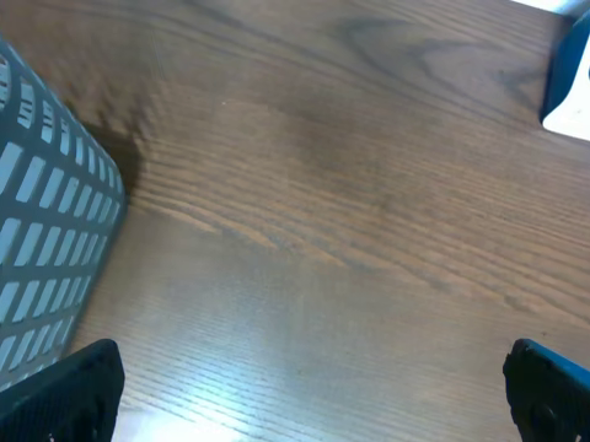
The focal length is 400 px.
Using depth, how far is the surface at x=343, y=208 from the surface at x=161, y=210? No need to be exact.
7 inches

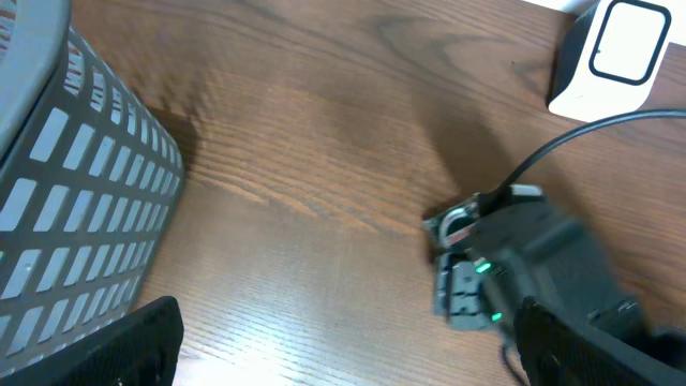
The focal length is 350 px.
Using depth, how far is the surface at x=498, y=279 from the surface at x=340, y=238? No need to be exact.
9 inches

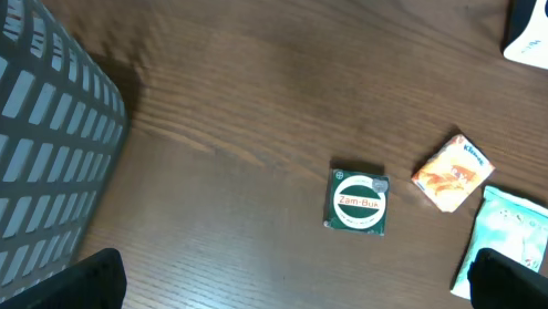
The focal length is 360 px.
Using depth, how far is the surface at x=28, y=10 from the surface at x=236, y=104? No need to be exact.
10 inches

